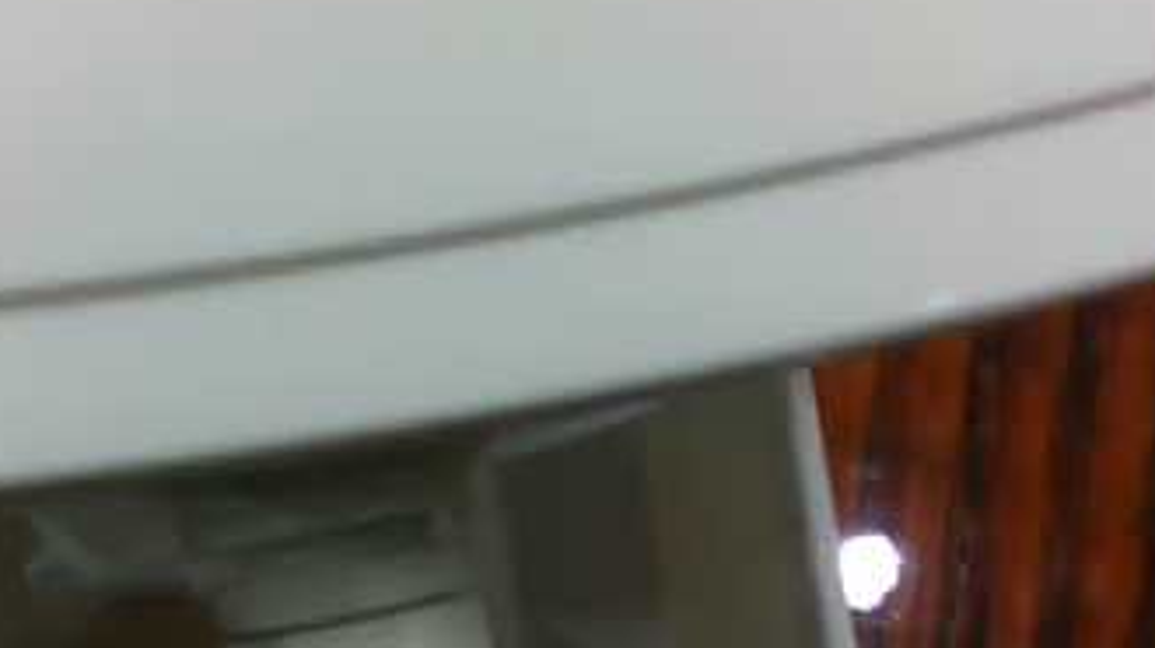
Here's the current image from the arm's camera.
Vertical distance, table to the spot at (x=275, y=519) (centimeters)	17
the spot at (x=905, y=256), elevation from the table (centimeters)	20
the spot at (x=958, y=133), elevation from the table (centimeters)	20
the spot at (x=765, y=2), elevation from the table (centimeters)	20
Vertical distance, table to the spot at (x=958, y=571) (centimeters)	0
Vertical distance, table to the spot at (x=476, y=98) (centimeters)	20
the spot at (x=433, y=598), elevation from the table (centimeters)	17
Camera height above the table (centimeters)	33
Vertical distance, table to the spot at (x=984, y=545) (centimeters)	0
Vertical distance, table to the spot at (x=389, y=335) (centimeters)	20
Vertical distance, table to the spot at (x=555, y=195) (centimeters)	20
